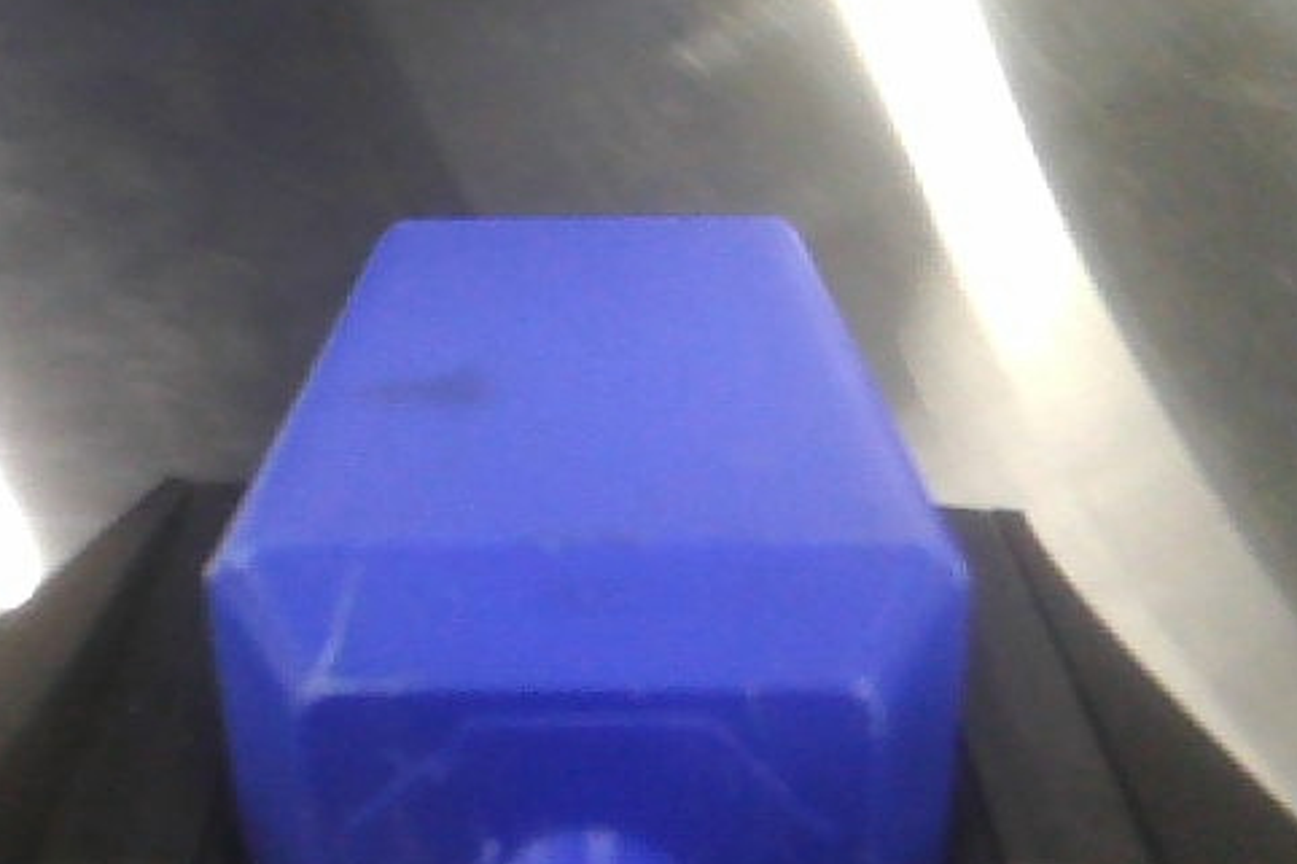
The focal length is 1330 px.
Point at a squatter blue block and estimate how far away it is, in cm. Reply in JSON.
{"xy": [590, 596], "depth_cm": 7.5}
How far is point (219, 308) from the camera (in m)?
0.279
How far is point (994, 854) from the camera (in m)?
0.072
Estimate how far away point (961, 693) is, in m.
0.083
